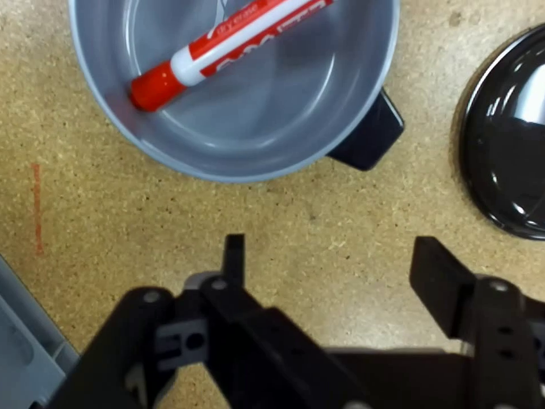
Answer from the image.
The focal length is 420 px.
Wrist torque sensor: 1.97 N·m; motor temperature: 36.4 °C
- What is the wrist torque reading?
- 1.97 N·m
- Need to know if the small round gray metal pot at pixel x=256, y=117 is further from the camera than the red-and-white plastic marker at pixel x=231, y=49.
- yes
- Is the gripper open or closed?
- The gripper is open.
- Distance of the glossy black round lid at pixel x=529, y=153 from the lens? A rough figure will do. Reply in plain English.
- The estimated depth of the glossy black round lid at pixel x=529, y=153 from the camera is 23 cm.
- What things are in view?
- Pot, marker, shiny black round object, gray plastic item, speckled tabletop, gripper
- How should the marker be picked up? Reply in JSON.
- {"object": "marker", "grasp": "pinch across the middle of the barrel", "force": "gentle", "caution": "avoid hitting the pot's rim"}
